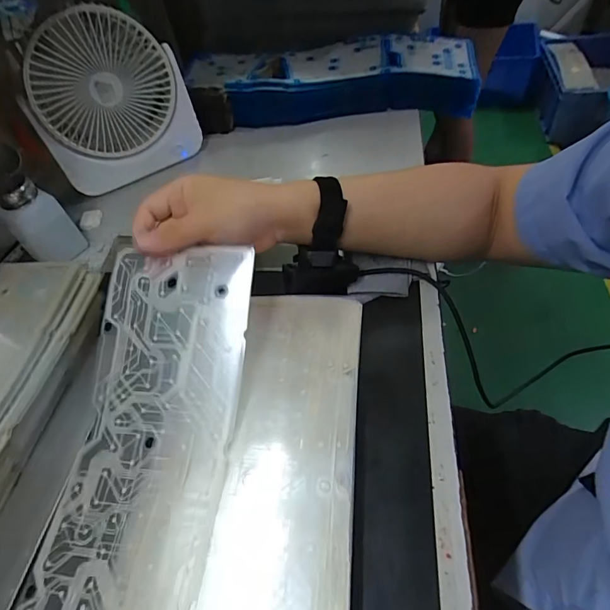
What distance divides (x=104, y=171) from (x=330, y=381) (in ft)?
1.468

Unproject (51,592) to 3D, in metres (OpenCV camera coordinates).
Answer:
(-0.165, 0.188, 0.270)

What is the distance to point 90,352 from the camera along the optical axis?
42.2 centimetres

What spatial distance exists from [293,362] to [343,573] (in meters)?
0.153

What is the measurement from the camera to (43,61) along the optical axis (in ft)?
1.507

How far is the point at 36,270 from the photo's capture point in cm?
40.7

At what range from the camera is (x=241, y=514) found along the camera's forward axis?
28.0cm

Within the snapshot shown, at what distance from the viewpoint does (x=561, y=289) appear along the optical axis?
54.2 centimetres

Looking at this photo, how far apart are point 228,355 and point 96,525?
14.8 cm

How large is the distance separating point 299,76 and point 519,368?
545 mm

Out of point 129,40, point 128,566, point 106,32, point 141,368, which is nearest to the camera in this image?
point 128,566

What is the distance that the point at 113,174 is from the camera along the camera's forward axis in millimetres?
577

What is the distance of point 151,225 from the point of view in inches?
14.17

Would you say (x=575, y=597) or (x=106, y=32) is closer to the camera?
(x=575, y=597)

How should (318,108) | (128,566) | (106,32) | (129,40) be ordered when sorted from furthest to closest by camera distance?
(318,108) > (129,40) > (106,32) > (128,566)

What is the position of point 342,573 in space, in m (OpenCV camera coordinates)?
(0.023, 0.165, 0.254)

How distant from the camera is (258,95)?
24.66 inches

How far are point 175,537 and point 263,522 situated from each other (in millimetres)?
59

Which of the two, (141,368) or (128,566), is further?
(141,368)

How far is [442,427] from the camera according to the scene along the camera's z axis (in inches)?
12.83

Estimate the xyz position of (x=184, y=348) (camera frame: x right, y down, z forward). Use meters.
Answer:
(-0.096, 0.035, 0.331)

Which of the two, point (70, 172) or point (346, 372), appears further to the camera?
point (70, 172)

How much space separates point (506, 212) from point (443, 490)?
262 mm
